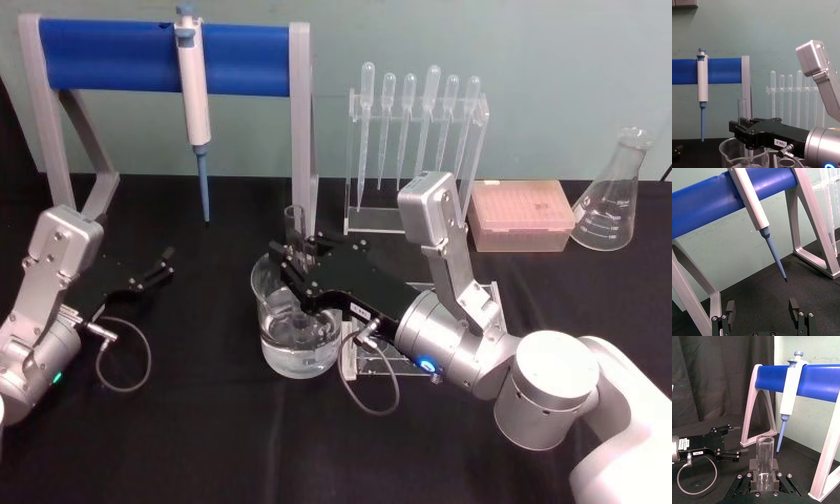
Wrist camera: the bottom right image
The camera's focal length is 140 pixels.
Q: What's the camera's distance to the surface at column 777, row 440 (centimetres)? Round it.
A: The depth is 54 cm.
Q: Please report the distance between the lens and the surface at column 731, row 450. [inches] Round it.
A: The surface at column 731, row 450 sits about 19 in away.
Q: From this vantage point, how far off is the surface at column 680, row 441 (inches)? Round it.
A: 12 in from the camera.
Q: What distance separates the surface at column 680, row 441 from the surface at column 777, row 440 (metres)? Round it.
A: The distance is about 0.35 m.
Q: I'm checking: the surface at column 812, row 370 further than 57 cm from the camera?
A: No
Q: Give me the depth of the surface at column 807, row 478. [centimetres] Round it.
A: Depth: 36 cm.
